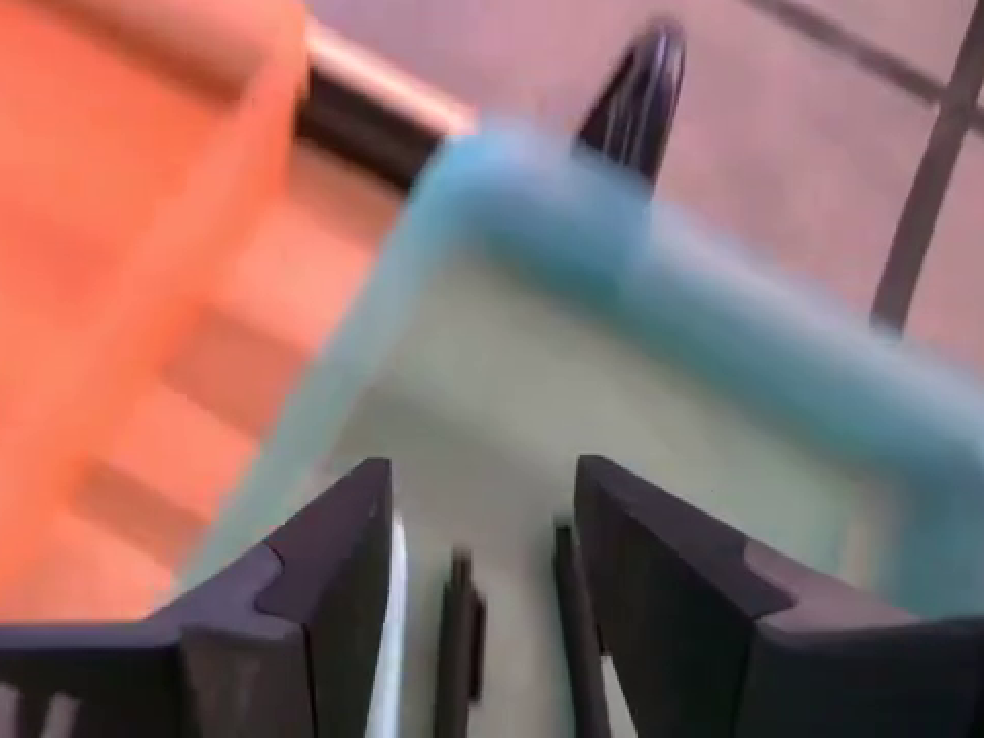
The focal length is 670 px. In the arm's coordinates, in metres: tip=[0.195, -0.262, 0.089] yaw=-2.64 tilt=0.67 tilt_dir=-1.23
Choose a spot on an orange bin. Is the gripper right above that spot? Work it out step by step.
Orange bin: at (27, 146)
Where the gripper would land: (423, 527)
Offset right in the picture ≈ -0.133 m
Offset up in the picture ≈ 0.120 m
Picture right, in the arm's axes = (cos(yaw), sin(yaw)) = (cos(-2.64), sin(-2.64)) = (-0.877, -0.481)
Picture up, in the arm's axes = (-sin(yaw), cos(yaw)) = (0.481, -0.877)
Move = offset right · picture right + offset up · picture up = -0.133 · (-0.877, -0.481) + 0.120 · (0.481, -0.877) = (0.174, -0.041) m
Target = tip + move = (0.195, -0.262) + (0.174, -0.041) = (0.369, -0.303) m
Distance to move = √(0.174² + (-0.041)²) = 0.179 m
Lined up (within 0.02 m)? 0.179 ≥ 0.02, so no
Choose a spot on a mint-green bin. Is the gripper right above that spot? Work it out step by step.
Mint-green bin: at (568, 329)
Where the gripper would land: (423, 527)
Offset right in the picture ≈ 0.050 m
Offset up in the picture ≈ 0.067 m
Picture right, in the arm's axes = (cos(yaw), sin(yaw)) = (cos(-2.64), sin(-2.64)) = (-0.877, -0.481)
Picture up, in the arm's axes = (-sin(yaw), cos(yaw)) = (0.481, -0.877)
Move = offset right · picture right + offset up · picture up = 0.050 · (-0.877, -0.481) + 0.067 · (0.481, -0.877) = (-0.012, -0.083) m
Target = tip + move = (0.195, -0.262) + (-0.012, -0.083) = (0.183, -0.345) m
Distance to move = √((-0.012)² + (-0.083)²) = 0.084 m
Lined up (within 0.02 m)? 0.084 ≥ 0.02, so no
